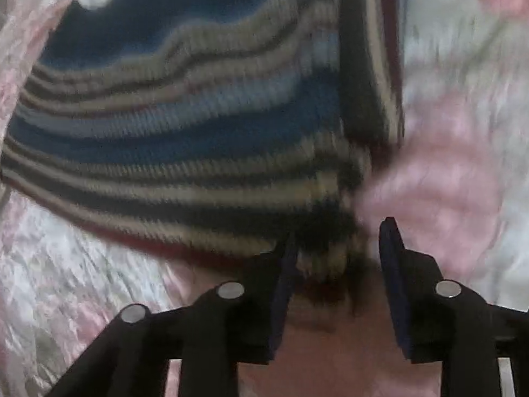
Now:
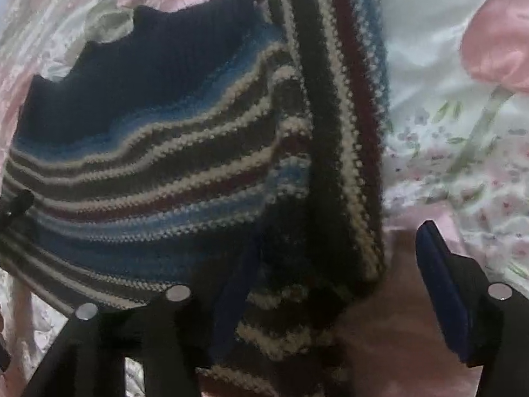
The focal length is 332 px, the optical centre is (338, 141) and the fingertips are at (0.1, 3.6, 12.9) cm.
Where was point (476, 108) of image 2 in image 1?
[487, 27]
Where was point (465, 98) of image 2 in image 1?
[479, 18]
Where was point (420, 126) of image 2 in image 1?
[441, 32]
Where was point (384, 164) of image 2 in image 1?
[410, 59]
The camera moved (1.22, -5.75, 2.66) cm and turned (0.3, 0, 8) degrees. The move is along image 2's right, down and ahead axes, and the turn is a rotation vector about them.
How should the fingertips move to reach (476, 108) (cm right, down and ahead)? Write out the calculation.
Same point in image 1: (487, 27)
Lens distortion: too large to triangulate
Depth by eye ≈ 13.5 cm
Right of the camera ≈ 6.0 cm
Down from the camera ≈ -1.4 cm
Offset = (right, down, depth) − fingertips = (6.0, -1.4, 13.5) − (0.1, 3.6, 12.9) = (5.9, -5.0, 0.6) cm
Between the fingers? no
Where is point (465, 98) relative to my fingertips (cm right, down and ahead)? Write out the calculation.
Same point in image 1: (479, 18)
Lens distortion: too large to triangulate
Depth by eye ≈ 13.9 cm
Right of the camera ≈ 5.7 cm
Down from the camera ≈ -1.9 cm
Offset = (right, down, depth) − fingertips = (5.7, -1.9, 13.9) − (0.1, 3.6, 12.9) = (5.6, -5.5, 1.0) cm
Between the fingers? no
